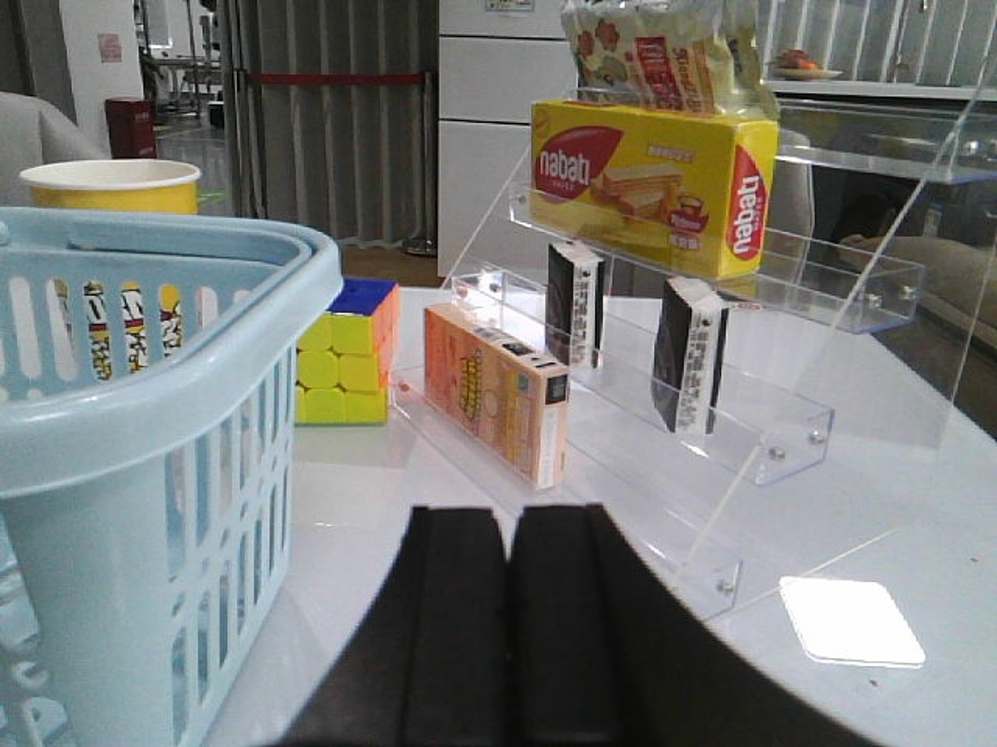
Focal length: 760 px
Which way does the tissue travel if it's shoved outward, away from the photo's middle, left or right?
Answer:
right
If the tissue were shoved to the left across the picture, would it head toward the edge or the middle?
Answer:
the middle
